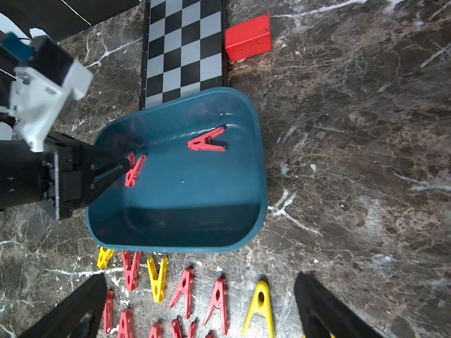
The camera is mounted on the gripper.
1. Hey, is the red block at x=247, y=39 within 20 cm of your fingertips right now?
No.
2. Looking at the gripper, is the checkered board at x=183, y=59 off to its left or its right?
Left.
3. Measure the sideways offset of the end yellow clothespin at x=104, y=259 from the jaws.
15.7 cm to the left.
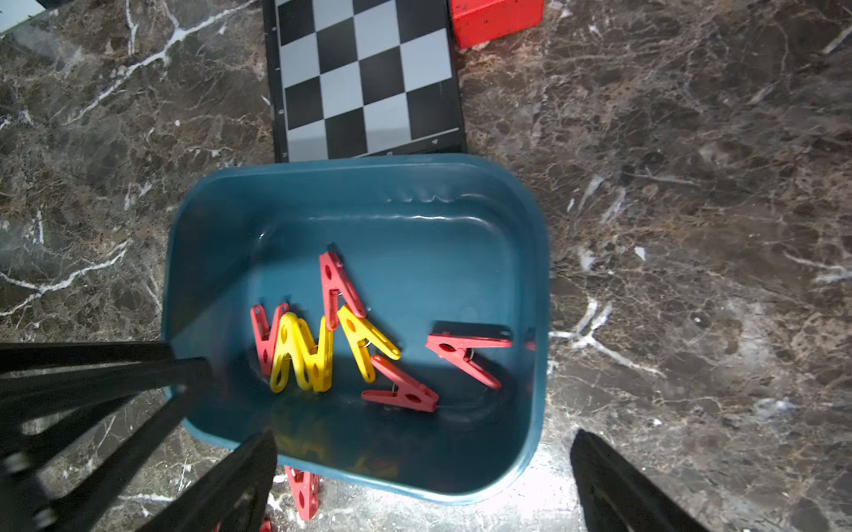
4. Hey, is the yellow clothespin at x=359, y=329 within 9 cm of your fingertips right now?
No.
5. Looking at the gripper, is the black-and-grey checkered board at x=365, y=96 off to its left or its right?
Left.
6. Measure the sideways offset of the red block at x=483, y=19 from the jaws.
4.0 cm to the right.
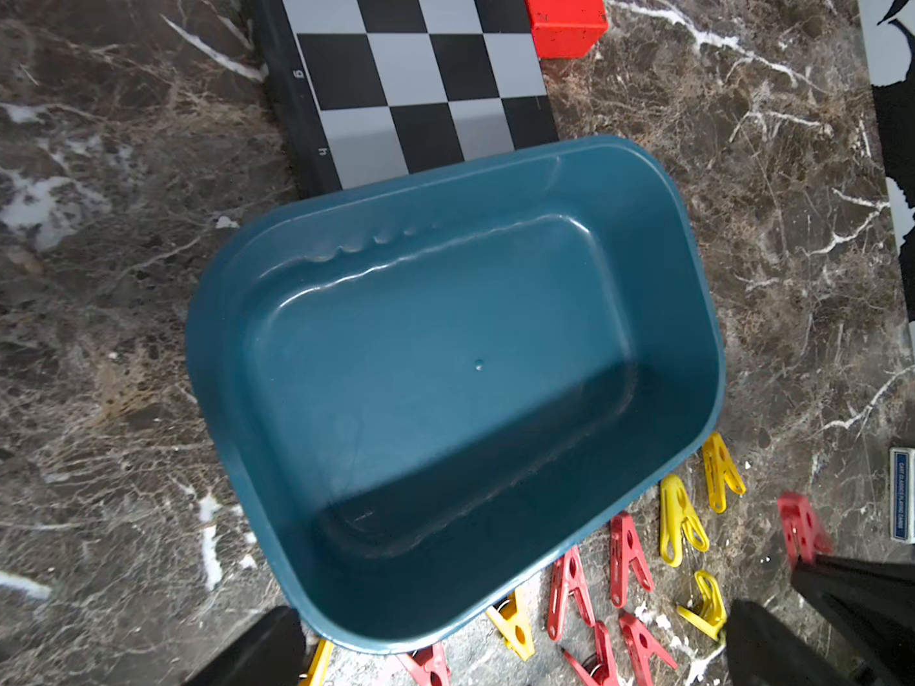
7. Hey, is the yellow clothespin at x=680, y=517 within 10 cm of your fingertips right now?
No.
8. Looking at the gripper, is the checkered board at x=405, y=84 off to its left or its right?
Left.
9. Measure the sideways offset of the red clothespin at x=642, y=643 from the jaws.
9.1 cm to the right.
